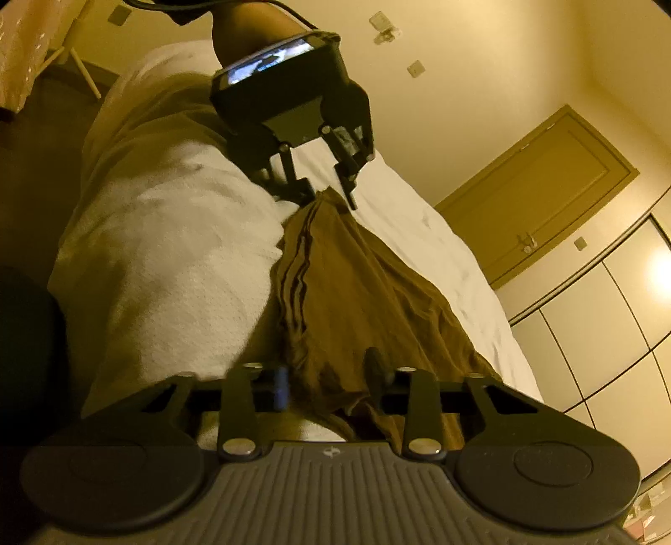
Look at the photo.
### At what distance from the camera does the spot at <471, 496> appear?
A: 0.02 m
B: 0.04 m
B

### From where this photo was taken, how far away is the brown door located at <545, 188>?
A: 4.51 m
B: 1.90 m
C: 2.93 m
D: 6.94 m
B

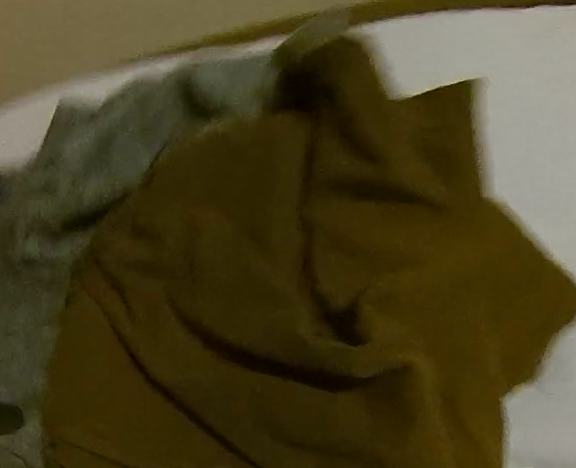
### At what distance from the camera does the spot at <497, 165> appear?
A: 0.67 m
B: 0.40 m
C: 1.13 m
B

### From where this photo was taken, how far away is the crumpled brown shirt located at <293, 312>?
A: 0.23 m
B: 0.34 m
A

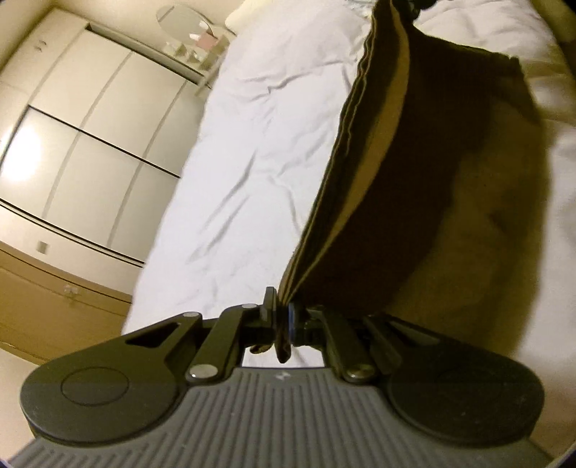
### At what distance from the camera does the spot at <282, 89> appear?
A: 0.68 m
B: 0.39 m
C: 1.19 m
D: 2.09 m
A

### From where this photo was taken, how far away is the bed located at <251, 151>?
A: 1.25 m
B: 0.66 m
B

